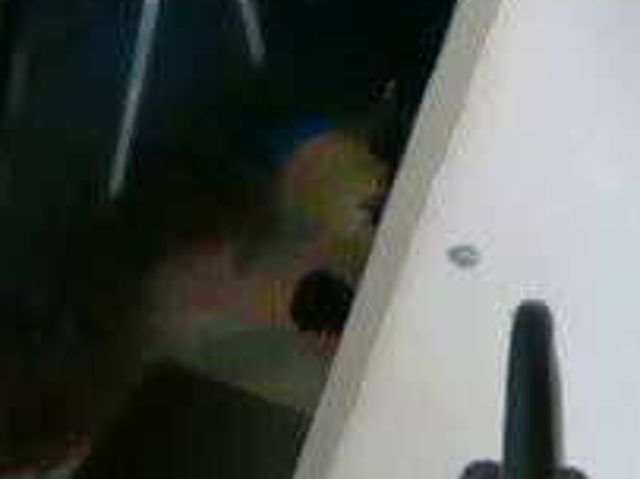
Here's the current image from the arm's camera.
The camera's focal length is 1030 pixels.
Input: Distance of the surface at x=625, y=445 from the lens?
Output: About 0.676 meters
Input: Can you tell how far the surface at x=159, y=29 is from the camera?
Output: About 0.668 meters
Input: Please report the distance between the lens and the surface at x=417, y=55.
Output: About 0.618 meters
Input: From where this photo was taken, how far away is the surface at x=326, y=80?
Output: About 0.648 meters
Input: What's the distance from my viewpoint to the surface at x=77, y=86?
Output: About 0.709 meters
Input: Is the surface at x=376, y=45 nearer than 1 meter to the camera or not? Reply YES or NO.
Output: YES
